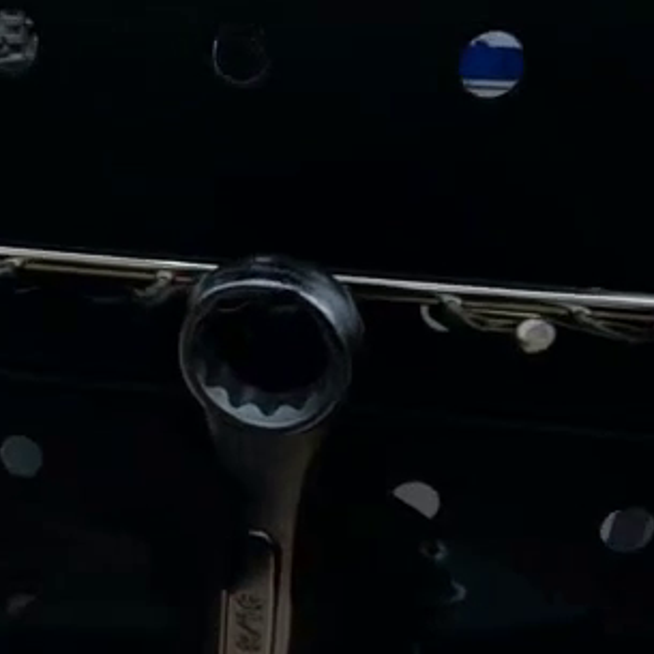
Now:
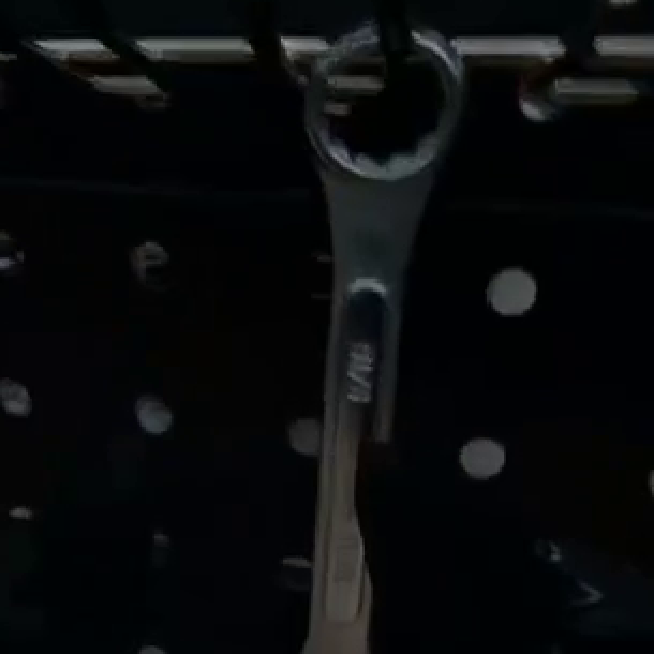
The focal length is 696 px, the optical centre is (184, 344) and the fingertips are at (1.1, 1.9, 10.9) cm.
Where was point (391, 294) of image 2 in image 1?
[282, 534]
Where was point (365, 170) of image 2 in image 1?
[248, 416]
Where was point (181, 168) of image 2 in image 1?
[53, 352]
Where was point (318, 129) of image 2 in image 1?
[193, 371]
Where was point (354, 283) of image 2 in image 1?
[244, 531]
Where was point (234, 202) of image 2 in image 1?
[114, 393]
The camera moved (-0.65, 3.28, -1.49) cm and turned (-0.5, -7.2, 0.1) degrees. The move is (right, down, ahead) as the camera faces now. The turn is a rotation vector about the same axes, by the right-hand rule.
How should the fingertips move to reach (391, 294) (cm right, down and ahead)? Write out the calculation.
In image 1: (282, 534)
Lens distortion: small
Without the rotation = (282, 534) rotated by (0.5, 7.2, -0.1) degrees = (373, 532)
Shift in y = 532 − 294 = 238 px
Pixels from centre = 532 − 344 = 188 px
Depth = (focal length × move down − pixels from centre × move ahead) / shift = (696 × 3.28 − 188 × (-1.49)) / 238 = (2282.88 − (-280.12)) / 238 = 2563 / 238 = 10.8 cm
Right of the camera = (x − centre x) × depth / focal length = (391 − 184) × 10.8 / 696 = 3.2 cm
Down from the camera = (y − centre y) × depth / focal length = (294 − 344) × 10.8 / 696 = -0.8 cm
Offset = (right, down, depth) − fingertips = (3.2, -0.8, 10.8) − (1.1, 1.9, 10.9) = (2.1, -2.7, -0.1) cm
Between the fingers? no
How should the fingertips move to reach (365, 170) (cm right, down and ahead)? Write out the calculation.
In image 1: (248, 416)
Lens distortion: small
Without the rotation = (248, 416) rotated by (0.5, 7.2, -0.1) degrees = (338, 411)
Shift in y = 411 − 170 = 241 px
Pixels from centre = 411 − 344 = 67 px
Depth = (focal length × move down − pixels from centre × move ahead) / shift = (696 × 3.28 − 67 × (-1.49)) / 241 = (2282.88 − (-99.83)) / 241 = 2382.71 / 241 = 9.9 cm
Right of the camera = (x − centre x) × depth / focal length = (365 − 184) × 9.9 / 696 = 2.6 cm
Down from the camera = (y − centre y) × depth / focal length = (170 − 344) × 9.9 / 696 = -2.5 cm
Offset = (right, down, depth) − fingertips = (2.6, -2.5, 9.9) − (1.1, 1.9, 10.9) = (1.5, -4.4, -1.0) cm
Between the fingers? no
